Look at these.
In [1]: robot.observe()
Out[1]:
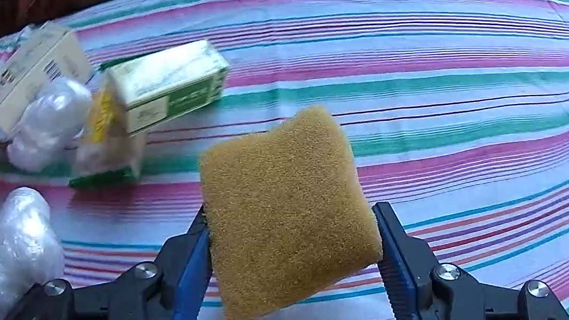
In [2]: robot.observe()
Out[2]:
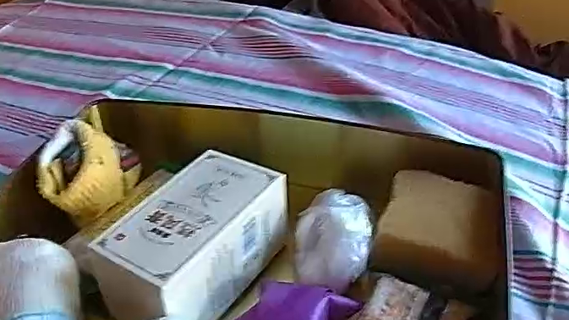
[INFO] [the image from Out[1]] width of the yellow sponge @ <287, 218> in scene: 5.2cm
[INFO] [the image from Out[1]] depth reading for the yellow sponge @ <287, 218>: 9.8cm
